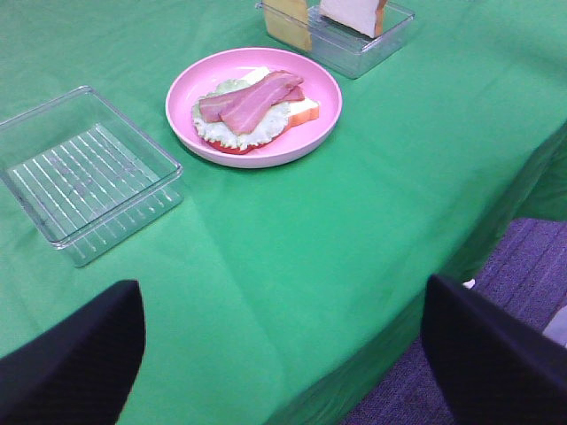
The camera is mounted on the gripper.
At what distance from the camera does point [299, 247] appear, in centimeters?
42.4 cm
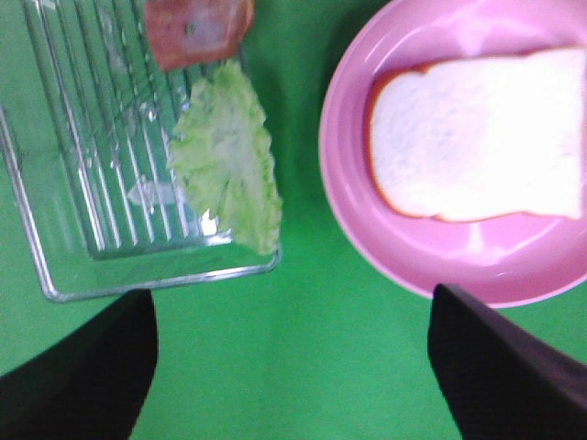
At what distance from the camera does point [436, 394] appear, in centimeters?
33.1 cm
